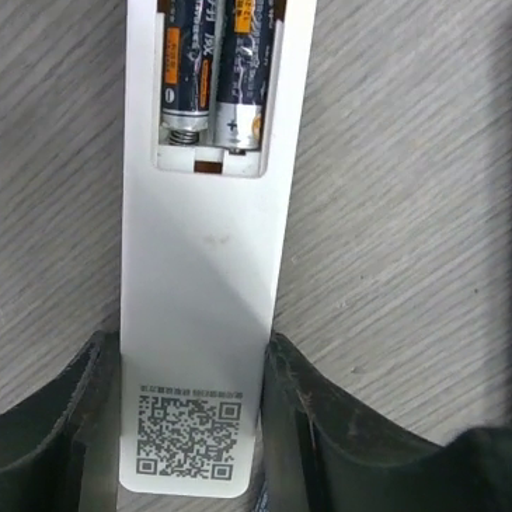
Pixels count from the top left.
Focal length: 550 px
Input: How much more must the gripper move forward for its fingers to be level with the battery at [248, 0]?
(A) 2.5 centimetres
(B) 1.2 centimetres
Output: (A)
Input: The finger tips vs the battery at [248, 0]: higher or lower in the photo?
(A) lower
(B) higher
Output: (A)
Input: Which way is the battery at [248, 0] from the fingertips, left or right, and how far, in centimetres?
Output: right: 1.2 centimetres
